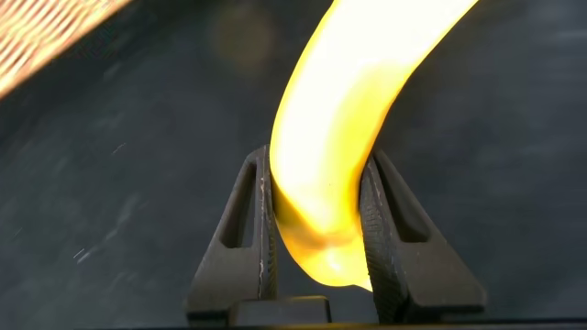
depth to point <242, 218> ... 8.9 cm
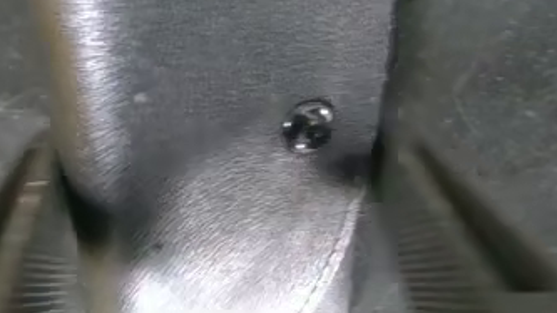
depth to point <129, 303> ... 10.7 cm
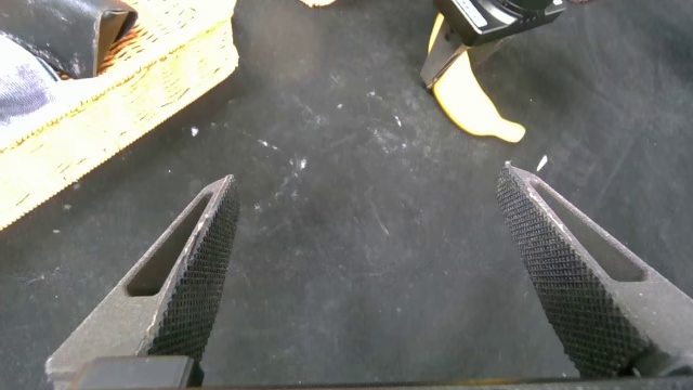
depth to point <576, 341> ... 8.3 cm
